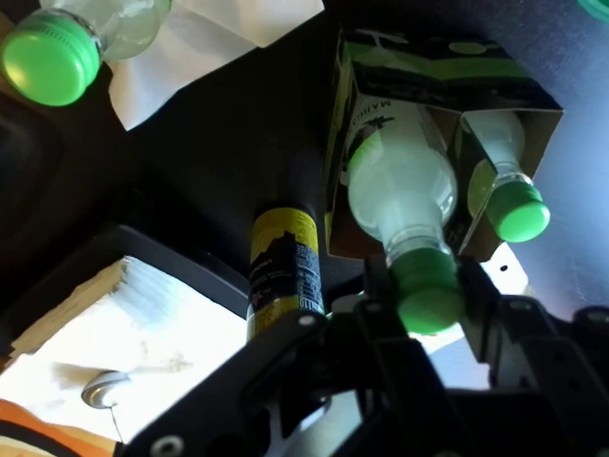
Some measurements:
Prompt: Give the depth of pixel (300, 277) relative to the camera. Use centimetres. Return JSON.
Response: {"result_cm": 34.6}

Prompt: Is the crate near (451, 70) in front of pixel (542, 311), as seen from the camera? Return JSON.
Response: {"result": false}

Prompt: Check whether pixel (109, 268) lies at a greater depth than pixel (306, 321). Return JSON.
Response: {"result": true}

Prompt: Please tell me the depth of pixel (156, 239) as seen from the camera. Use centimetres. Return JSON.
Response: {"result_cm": 38.4}

